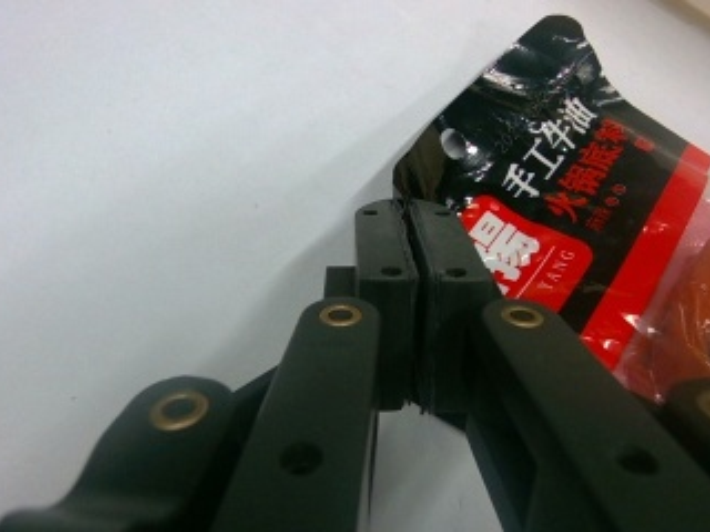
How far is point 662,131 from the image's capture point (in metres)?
0.135

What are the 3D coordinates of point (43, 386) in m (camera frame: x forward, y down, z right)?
(0.094, 0.023, -0.060)

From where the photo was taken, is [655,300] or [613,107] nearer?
[655,300]

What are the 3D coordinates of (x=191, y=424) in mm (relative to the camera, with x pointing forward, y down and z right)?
(57, 19, -19)

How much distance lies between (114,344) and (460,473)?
7.5 centimetres

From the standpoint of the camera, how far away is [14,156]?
0.115 meters

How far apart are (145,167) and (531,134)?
0.099m

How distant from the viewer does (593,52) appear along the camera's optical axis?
0.456ft

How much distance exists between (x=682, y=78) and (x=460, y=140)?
11.1 cm

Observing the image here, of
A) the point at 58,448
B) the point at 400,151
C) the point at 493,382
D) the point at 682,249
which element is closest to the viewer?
the point at 493,382

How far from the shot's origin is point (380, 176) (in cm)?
12.8

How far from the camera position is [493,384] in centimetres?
6.8

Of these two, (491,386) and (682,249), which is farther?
(682,249)

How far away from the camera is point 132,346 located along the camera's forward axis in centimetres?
10.0

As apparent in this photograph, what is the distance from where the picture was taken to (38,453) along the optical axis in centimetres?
8.9

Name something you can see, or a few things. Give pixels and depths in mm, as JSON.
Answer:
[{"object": "packet", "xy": [611, 222], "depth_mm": 116}]

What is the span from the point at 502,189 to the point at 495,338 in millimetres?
62

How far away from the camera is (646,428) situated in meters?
0.050
